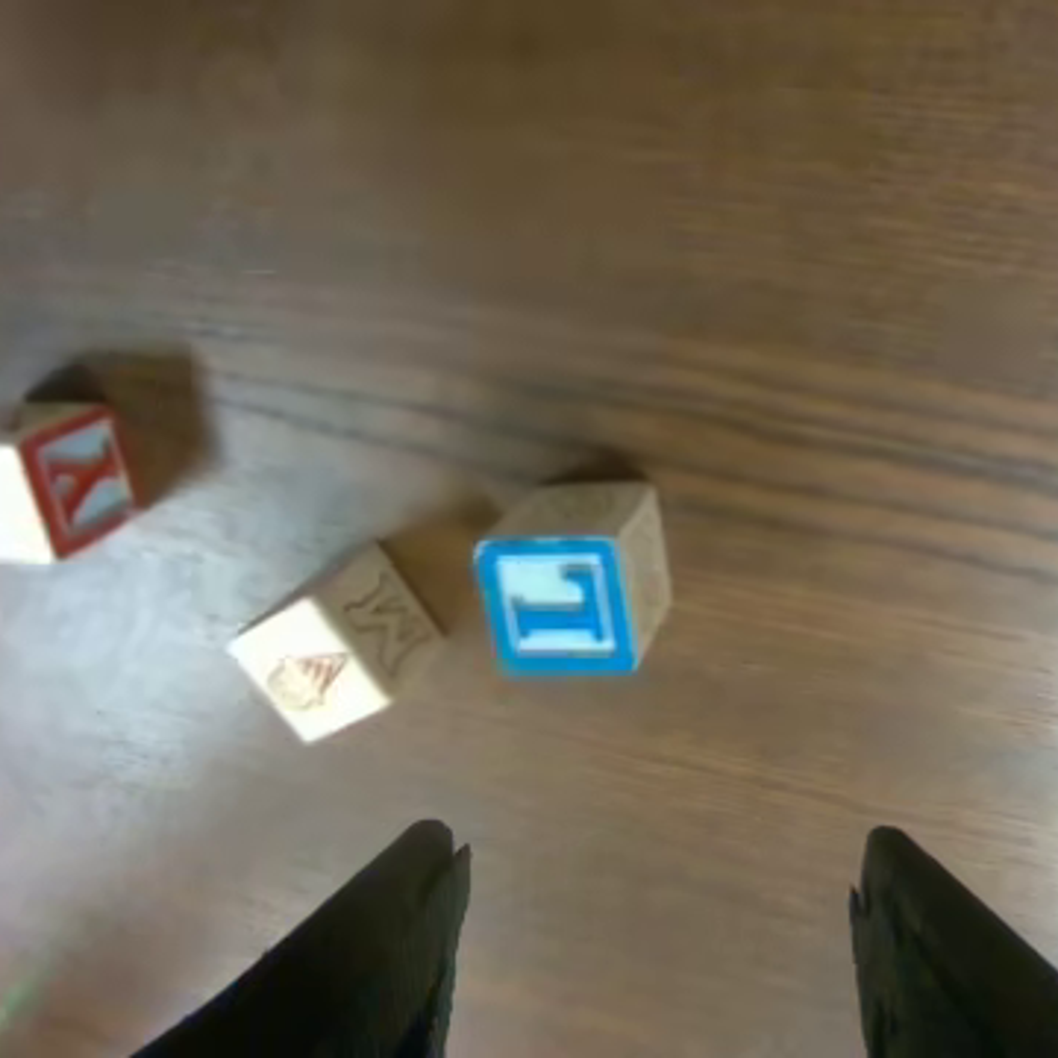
From this photo, how wide is the square-set tan block at 339,648? Approx. 40 mm.
The blue-faced cube at 574,556 or the square-set tan block at 339,648, which one's closer? The blue-faced cube.
In three-dimensional space, how far apart are the blue-faced cube at 574,556 and the square-set tan block at 339,648? Approx. 66 mm.
